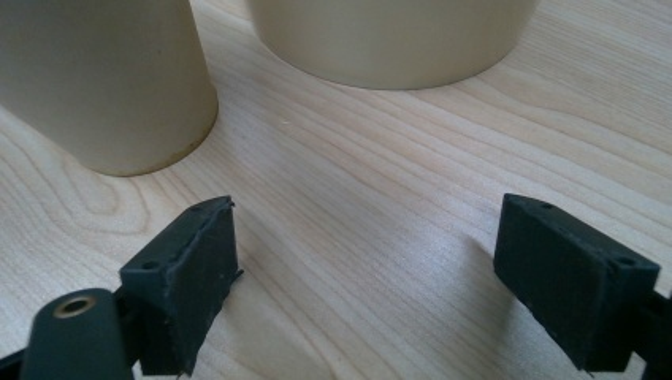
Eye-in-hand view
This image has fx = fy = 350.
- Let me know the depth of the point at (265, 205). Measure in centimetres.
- 11.2 cm.
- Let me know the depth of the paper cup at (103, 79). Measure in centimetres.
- 8.5 cm.
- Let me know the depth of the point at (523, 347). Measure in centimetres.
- 9.1 cm.
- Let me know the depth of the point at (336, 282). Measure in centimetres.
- 10.0 cm.
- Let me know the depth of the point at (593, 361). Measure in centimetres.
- 6.0 cm.
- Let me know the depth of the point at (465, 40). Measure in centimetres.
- 12.2 cm.
